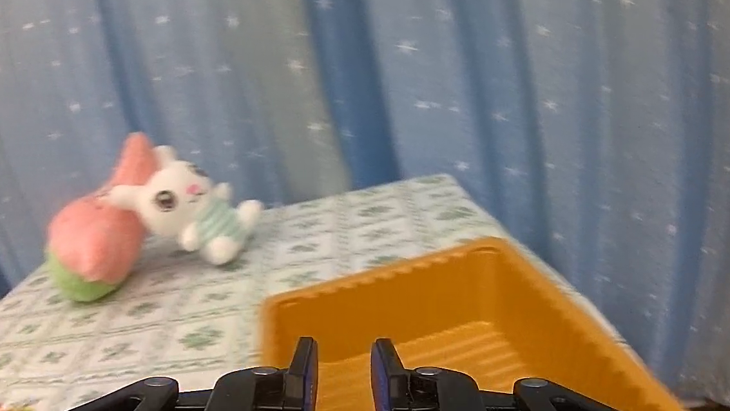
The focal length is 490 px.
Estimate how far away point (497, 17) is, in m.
0.715
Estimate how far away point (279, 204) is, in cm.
90.1
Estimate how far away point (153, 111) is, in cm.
94.4
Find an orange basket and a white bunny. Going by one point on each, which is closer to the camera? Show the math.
Orange basket: pixel (478, 310), depth ≈ 39.5 cm
White bunny: pixel (177, 202), depth ≈ 58.7 cm
Depths: 39.5 < 58.7
Answer: orange basket
